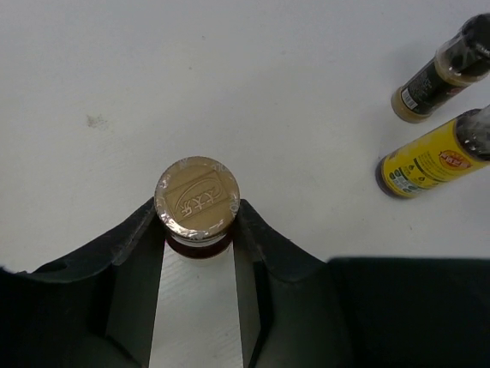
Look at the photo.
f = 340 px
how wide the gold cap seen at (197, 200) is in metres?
about 0.025 m
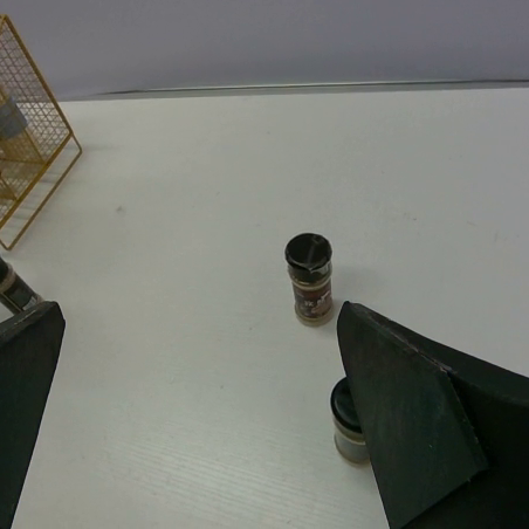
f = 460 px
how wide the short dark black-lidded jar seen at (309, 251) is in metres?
about 0.035 m
